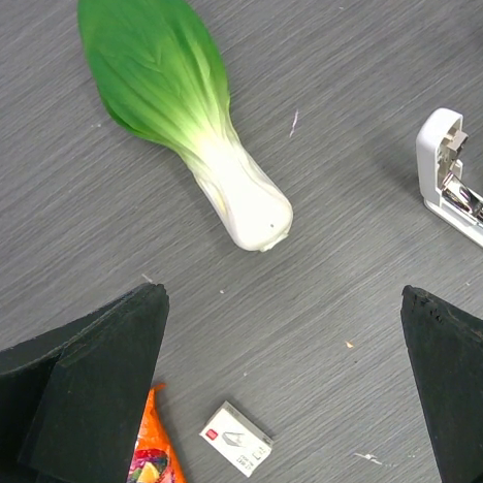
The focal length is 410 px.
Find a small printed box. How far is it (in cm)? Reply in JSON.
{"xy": [230, 432], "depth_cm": 32.6}
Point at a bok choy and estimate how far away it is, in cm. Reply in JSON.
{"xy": [157, 67], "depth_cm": 29.5}
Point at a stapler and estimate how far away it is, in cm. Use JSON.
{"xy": [450, 198], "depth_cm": 31.2}
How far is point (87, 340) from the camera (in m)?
0.092
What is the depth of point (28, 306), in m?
0.356
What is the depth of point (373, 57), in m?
0.355
